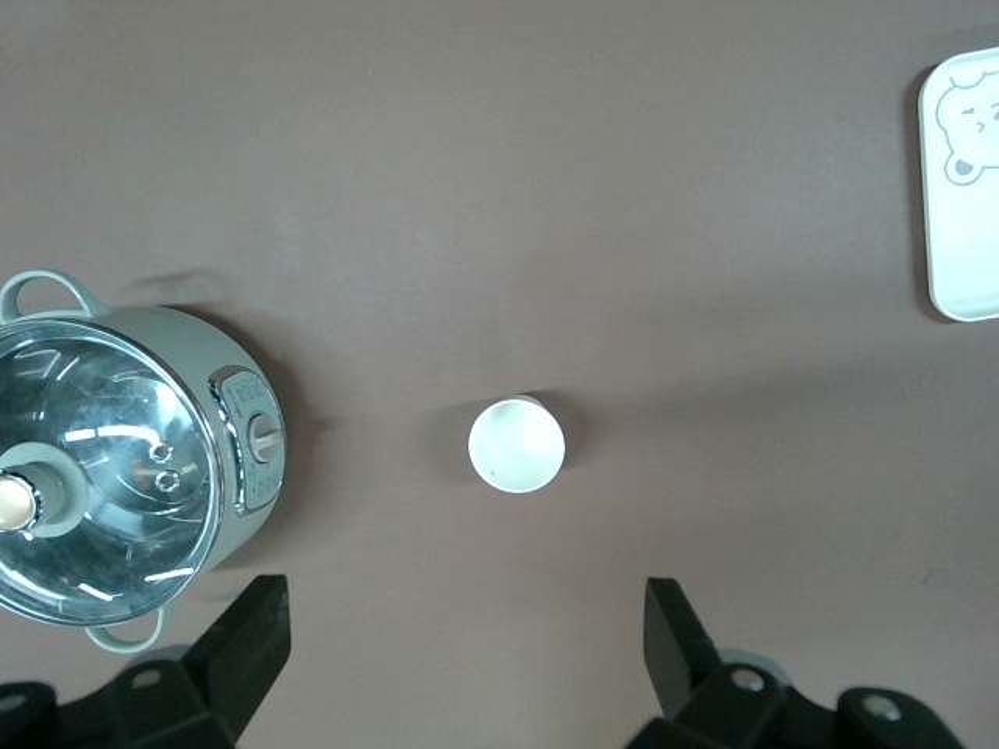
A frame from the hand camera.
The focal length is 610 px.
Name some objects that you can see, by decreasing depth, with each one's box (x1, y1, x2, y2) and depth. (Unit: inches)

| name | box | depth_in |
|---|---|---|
| white round cup | [468, 395, 565, 493] | 20.4 |
| white rectangular tray | [919, 48, 999, 321] | 19.9 |
| white electric cooking pot | [0, 270, 286, 652] | 19.8 |

